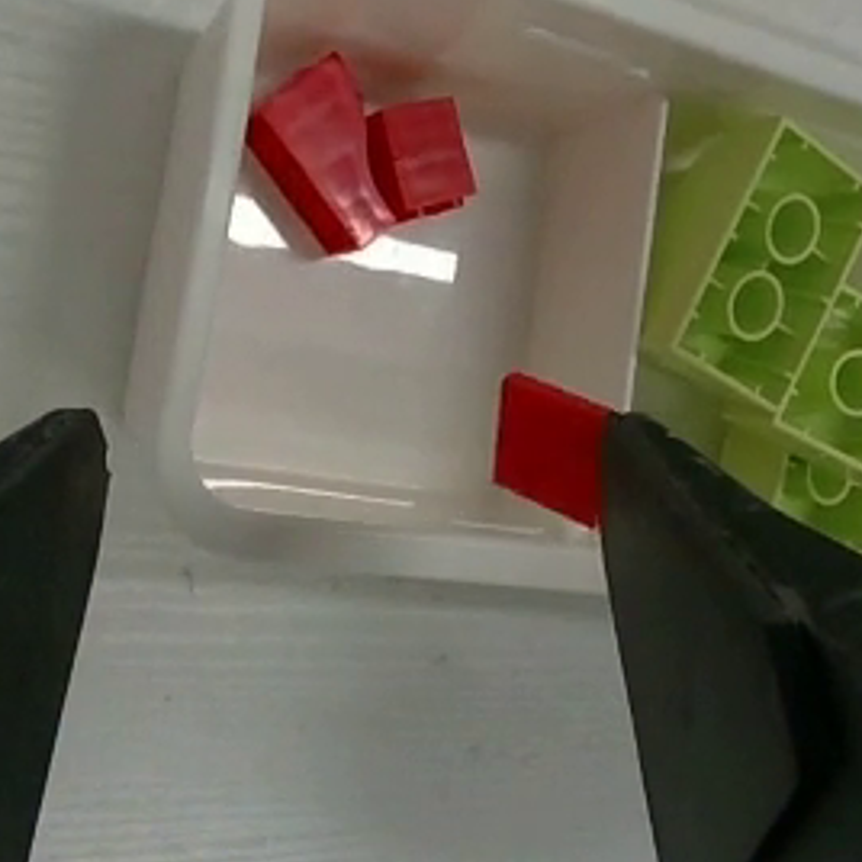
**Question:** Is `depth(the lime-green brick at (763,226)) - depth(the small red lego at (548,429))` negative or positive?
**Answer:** positive

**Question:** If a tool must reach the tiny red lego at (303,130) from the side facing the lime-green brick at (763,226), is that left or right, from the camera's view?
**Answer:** right

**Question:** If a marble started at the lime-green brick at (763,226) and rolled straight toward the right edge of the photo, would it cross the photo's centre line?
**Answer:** no

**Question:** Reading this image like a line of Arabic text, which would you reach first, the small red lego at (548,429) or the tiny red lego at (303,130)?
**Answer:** the small red lego

